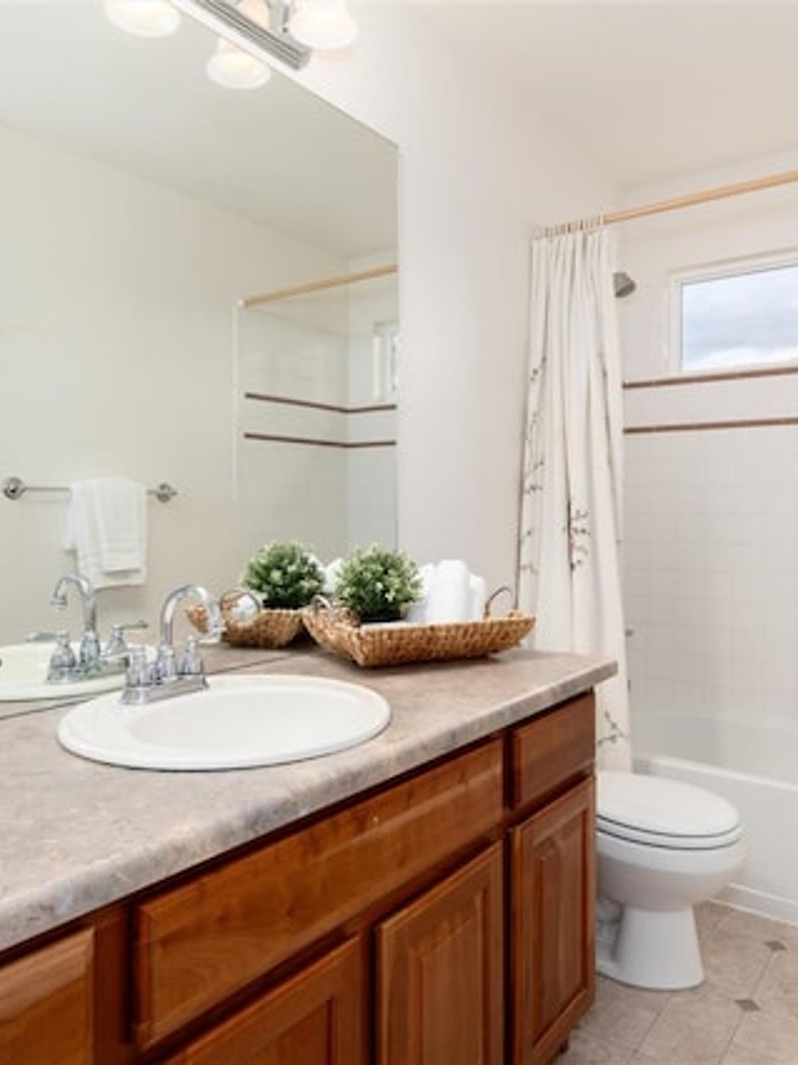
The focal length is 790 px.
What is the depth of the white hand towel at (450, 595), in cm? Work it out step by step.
Opposite edges: (447, 559), (447, 623)
Real size ≈ 13.7 cm
Apparent size = 623 − 559 = 64 px
Distance = focal length × real size ÷ apparent size = 790 × 13.7 ÷ 64 = 169.1 cm
